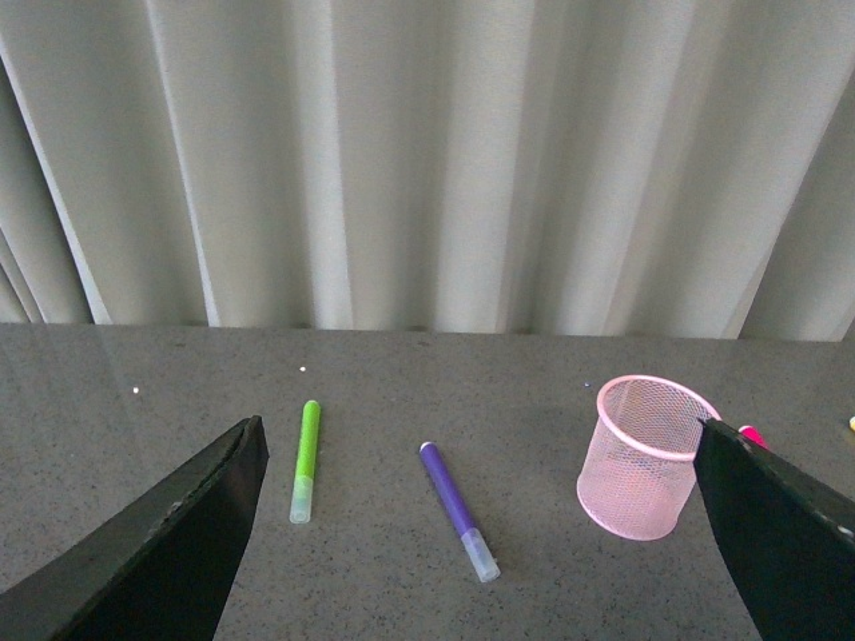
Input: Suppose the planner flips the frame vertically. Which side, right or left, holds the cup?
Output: right
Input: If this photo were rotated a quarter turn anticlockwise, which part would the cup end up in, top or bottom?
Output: top
